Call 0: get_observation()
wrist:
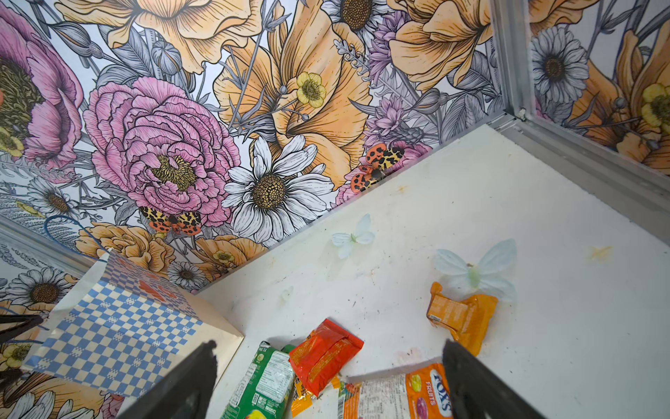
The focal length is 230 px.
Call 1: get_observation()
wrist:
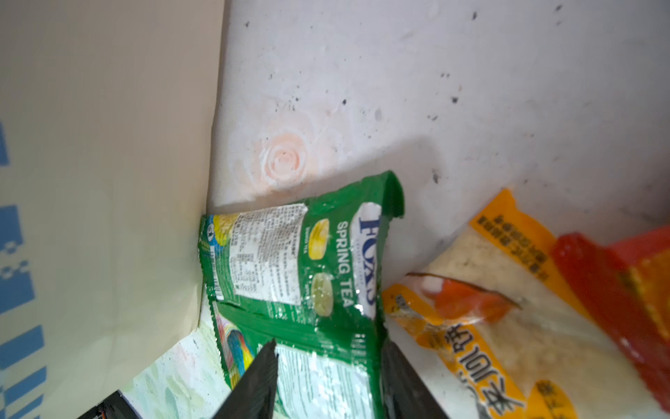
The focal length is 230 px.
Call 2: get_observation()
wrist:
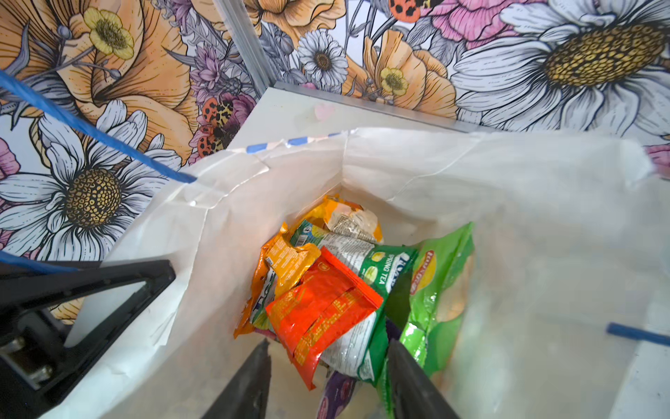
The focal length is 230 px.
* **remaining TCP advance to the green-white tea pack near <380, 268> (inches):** 4.7
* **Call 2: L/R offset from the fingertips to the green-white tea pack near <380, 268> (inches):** right: 2.0
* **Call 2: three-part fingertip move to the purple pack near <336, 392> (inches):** right: 0.4, then down: 6.3, then forward: 3.0
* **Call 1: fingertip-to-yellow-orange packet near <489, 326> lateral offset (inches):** right: 2.6
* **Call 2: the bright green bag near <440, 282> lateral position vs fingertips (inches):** right: 3.4
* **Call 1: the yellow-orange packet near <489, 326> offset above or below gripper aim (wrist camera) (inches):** up: 0.4
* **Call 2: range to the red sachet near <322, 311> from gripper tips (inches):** 4.3
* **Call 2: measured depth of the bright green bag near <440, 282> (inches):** 7.0
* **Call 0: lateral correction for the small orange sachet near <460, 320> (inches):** right: 6.5
